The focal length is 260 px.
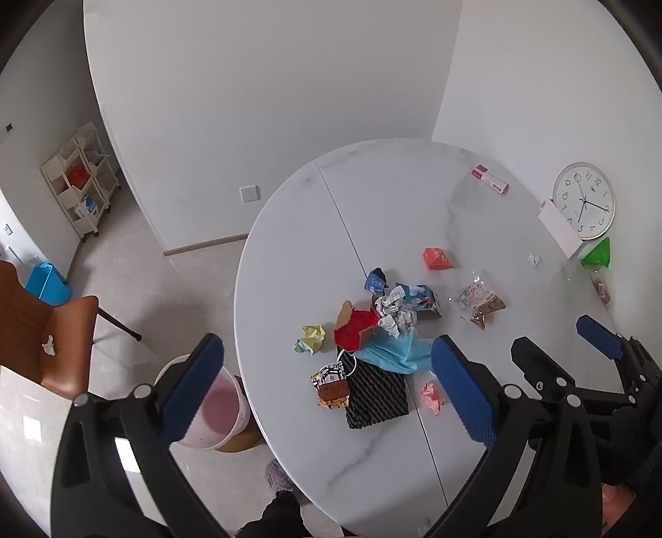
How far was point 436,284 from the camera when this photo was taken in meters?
0.465

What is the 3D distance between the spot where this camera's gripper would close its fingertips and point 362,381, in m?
0.246

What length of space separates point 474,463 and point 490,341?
228mm

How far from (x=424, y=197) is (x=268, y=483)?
3.751ft

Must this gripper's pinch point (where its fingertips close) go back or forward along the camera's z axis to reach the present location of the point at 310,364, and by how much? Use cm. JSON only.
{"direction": "forward", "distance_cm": 23.8}

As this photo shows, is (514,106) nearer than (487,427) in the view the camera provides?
No

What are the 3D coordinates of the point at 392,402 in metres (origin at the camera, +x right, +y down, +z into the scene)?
(0.095, 0.188, 0.319)

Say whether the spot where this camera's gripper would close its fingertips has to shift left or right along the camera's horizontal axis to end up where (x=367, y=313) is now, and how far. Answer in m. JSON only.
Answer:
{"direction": "right", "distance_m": 0.060}

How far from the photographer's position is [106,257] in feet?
4.543

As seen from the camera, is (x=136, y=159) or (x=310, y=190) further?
(x=136, y=159)

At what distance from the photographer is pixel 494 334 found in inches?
15.73

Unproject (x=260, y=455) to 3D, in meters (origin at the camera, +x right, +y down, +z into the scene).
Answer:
(-0.268, 0.770, 0.829)

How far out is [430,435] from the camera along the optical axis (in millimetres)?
300

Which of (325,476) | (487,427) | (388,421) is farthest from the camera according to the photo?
(388,421)

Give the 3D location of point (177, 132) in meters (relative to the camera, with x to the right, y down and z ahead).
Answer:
(-0.652, -0.605, 0.863)

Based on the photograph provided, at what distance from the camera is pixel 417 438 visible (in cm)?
29.9

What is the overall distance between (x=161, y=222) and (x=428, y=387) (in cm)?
148.1

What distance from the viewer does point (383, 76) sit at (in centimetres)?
89.3

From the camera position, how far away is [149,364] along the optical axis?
1010mm

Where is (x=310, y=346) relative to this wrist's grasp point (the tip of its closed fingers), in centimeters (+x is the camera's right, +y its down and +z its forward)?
(-2.1, 7.7, 23.2)

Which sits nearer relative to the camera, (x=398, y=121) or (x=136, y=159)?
(x=136, y=159)

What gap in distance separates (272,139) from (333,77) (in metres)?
0.403

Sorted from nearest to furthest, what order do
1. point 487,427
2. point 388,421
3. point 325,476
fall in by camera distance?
point 487,427
point 325,476
point 388,421

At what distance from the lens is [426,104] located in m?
1.049

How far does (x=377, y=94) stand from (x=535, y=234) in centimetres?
90.6

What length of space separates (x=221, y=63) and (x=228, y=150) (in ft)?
1.393

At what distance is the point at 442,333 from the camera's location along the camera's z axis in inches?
15.87
